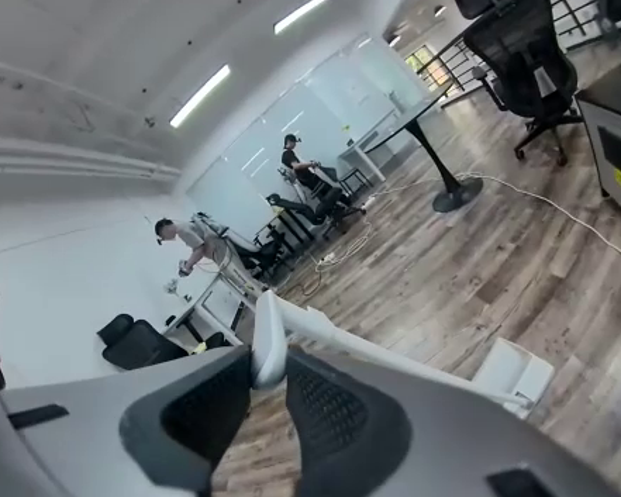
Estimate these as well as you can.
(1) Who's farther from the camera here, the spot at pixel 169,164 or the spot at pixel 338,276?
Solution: spot at pixel 169,164
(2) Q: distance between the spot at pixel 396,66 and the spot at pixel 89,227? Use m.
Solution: 5.89
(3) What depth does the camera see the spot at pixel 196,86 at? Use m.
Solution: 2.82
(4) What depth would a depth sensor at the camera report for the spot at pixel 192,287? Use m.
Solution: 2.48
